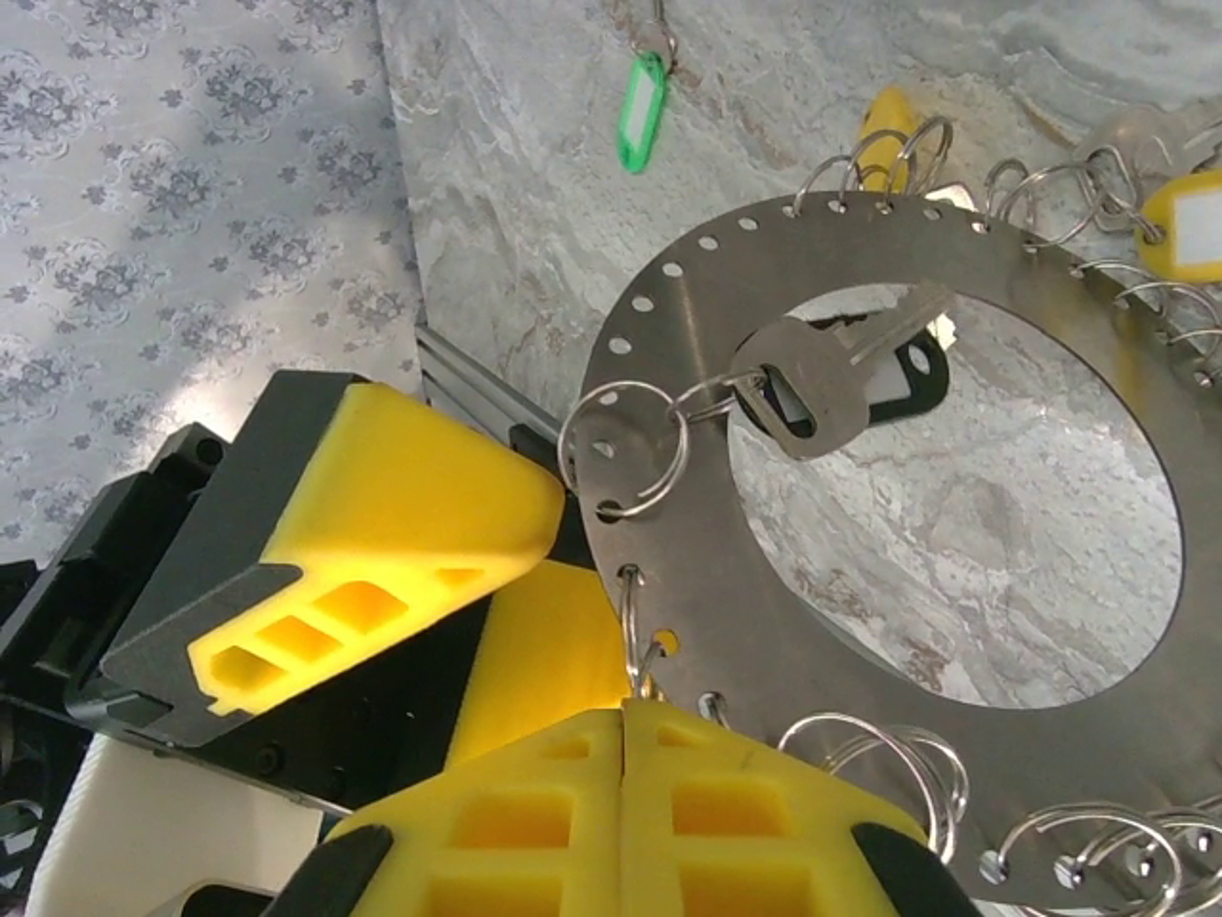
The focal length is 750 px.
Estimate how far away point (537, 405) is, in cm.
48.4
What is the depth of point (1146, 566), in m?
0.182
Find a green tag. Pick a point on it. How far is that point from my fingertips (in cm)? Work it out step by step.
Where the fingertips would meet: pixel (622, 741), depth ≈ 9.3 cm
Green tag: pixel (646, 85), depth ≈ 28.9 cm
Ahead = object depth - fingertip depth = 28.9 - 9.3 = 19.6 cm
Right of the fingertips ≈ 1.2 cm
Down from the fingertips ≈ -18.1 cm
Distance = sqrt(ahead^2 + right^2 + down^2) = sqrt(19.6^2 + 1.2^2 + (-18.1)^2) = 26.7 cm
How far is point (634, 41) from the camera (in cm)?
29.1
